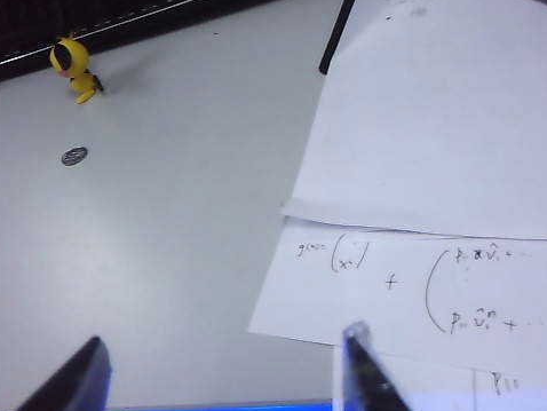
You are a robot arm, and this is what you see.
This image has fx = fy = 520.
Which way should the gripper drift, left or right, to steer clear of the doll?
right
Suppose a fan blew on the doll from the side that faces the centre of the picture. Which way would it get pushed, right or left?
left
